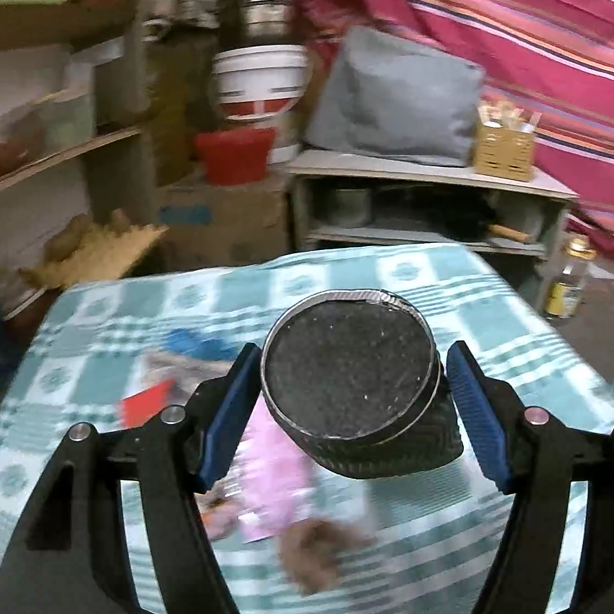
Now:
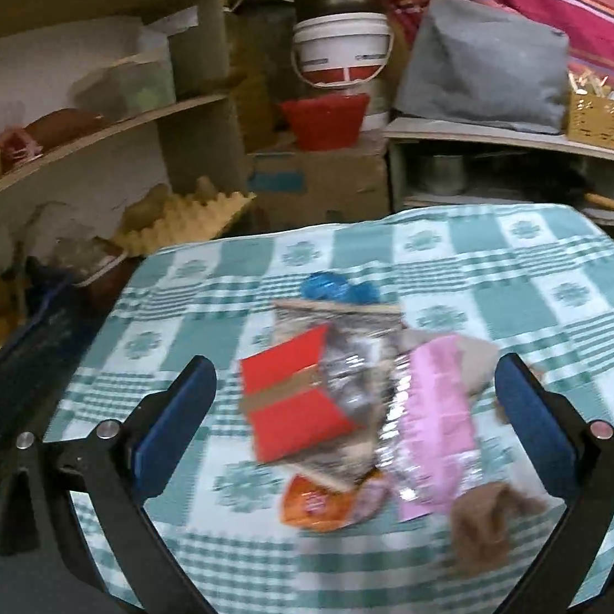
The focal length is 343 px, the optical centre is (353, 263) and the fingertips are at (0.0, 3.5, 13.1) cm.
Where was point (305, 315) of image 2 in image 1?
[162, 367]
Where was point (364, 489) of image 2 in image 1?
[214, 513]
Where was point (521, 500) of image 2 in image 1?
[342, 537]
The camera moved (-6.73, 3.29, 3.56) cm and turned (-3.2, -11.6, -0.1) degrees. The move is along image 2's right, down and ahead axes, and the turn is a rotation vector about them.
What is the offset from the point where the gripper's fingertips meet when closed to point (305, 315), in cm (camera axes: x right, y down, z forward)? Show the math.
Same point in image 1: (162, 367)
Lens distortion: too large to triangulate
Depth ~ 23.0 cm
Right of the camera = (x - centre x) * depth / focal length = (305 - 353) * 23.0 / 343 = -3.2 cm
Down from the camera = (y - centre y) * depth / focal length = (315 - 263) * 23.0 / 343 = 3.5 cm
From the fingertips = (right, down, depth) - fingertips = (-3.2, 3.5, 23.0) - (0.0, 3.5, 13.1) = (-3.2, 0.0, 9.9) cm
If I closed now, would that point be between the fingertips? no
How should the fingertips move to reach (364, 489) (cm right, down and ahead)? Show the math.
Same point in image 1: (214, 513)
Lens distortion: too large to triangulate
Depth ~ 17.8 cm
Right of the camera ~ 0.7 cm
Down from the camera ~ 14.0 cm
From the fingertips = (right, down, depth) - fingertips = (0.7, 14.0, 17.8) - (0.0, 3.5, 13.1) = (0.7, 10.5, 4.7) cm
If I closed now, would that point be between the fingertips? no
